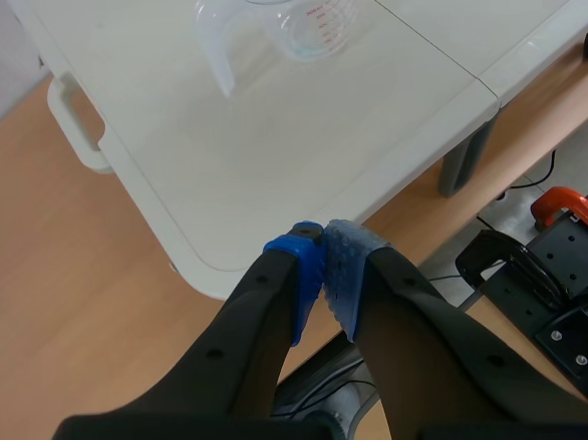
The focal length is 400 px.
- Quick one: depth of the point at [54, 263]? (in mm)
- 628 mm
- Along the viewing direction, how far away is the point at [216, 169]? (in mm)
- 332 mm
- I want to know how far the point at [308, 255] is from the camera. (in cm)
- 11.3 cm
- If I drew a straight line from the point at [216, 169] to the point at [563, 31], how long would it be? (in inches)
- 11.0 in
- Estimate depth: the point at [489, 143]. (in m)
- 0.497 m
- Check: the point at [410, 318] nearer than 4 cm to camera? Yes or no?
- no
